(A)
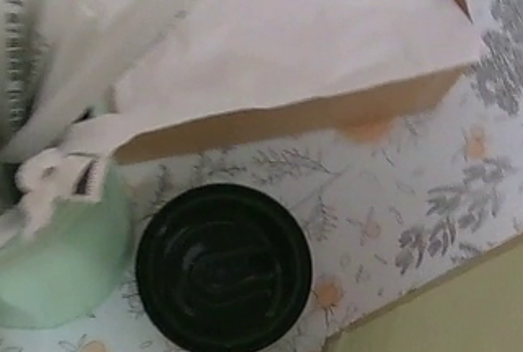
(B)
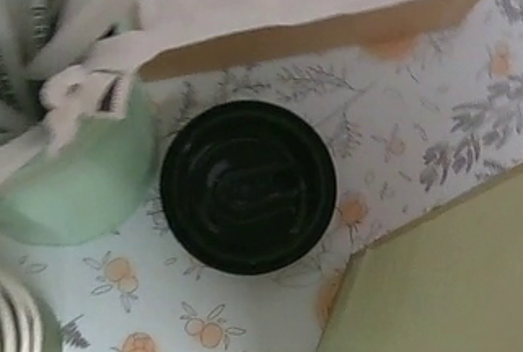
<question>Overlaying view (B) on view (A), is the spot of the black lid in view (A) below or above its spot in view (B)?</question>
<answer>Below</answer>
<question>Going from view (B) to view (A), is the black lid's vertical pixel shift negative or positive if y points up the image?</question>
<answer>Negative</answer>
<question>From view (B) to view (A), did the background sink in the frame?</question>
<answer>Yes</answer>
